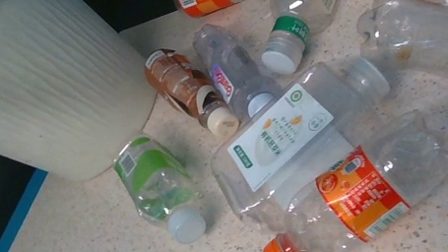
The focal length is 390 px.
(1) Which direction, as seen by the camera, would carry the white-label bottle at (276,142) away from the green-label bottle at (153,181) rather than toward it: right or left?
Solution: Right
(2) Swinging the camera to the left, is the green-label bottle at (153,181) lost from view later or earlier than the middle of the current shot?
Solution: Later
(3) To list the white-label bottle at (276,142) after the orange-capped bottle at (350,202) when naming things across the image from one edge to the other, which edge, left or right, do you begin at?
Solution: Right
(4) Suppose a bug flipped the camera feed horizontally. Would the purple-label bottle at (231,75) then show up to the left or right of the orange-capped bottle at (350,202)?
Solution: Right
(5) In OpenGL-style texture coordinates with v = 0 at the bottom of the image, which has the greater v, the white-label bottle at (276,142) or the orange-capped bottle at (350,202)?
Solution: The white-label bottle
